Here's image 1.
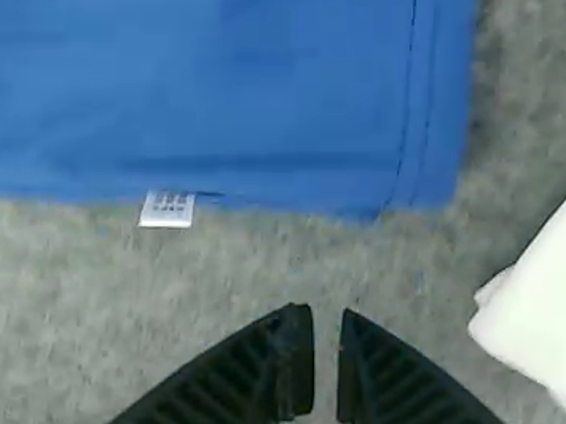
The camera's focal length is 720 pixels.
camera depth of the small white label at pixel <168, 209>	22.6 centimetres.
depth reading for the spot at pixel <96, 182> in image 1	22.5 centimetres.
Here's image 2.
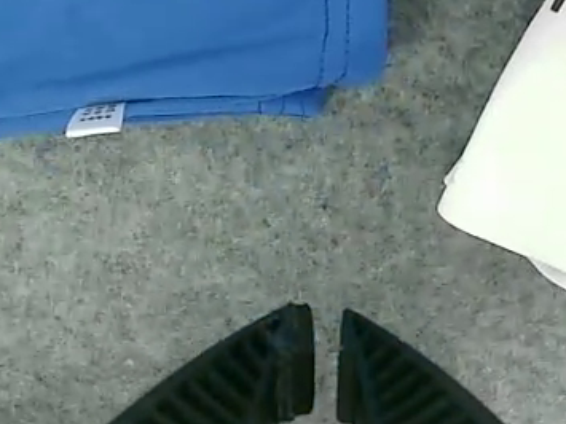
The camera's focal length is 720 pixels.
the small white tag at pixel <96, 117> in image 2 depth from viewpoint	21.6 centimetres.
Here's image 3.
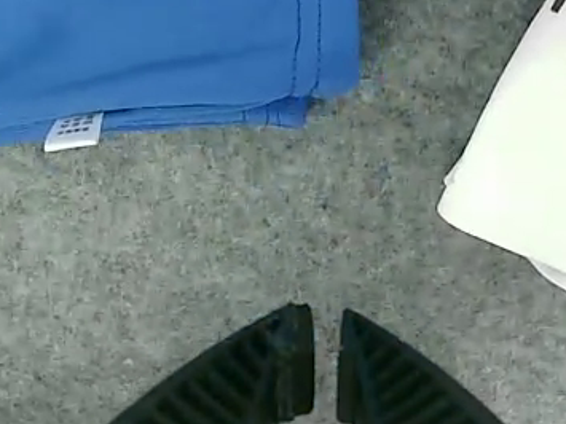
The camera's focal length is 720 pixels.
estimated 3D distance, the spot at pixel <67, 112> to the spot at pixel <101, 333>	7.9 centimetres.
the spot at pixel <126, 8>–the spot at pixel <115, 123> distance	3.3 centimetres.
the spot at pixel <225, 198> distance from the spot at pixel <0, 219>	7.3 centimetres.
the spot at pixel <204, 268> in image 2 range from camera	24.4 centimetres.
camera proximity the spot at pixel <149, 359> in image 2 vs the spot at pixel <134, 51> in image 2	The spot at pixel <134, 51> in image 2.
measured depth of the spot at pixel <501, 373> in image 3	25.1 centimetres.
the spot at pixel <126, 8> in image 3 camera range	21.1 centimetres.
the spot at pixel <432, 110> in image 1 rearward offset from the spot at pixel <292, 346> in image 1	8.8 centimetres.
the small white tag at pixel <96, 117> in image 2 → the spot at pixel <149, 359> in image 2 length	8.8 centimetres.
